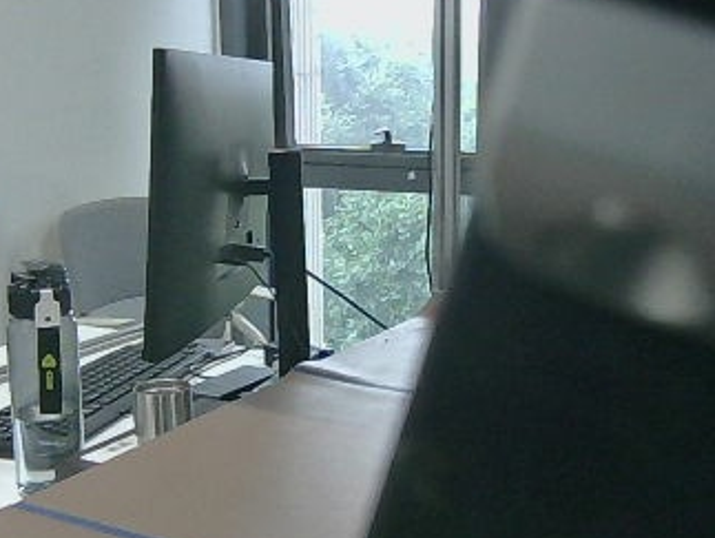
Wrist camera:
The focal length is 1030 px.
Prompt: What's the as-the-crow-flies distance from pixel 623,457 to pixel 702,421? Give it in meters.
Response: 0.009 m.

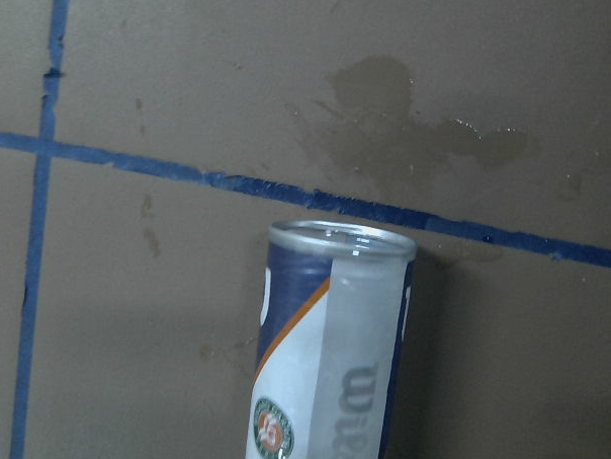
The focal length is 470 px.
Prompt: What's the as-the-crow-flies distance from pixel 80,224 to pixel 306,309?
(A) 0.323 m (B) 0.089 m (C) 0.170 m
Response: C

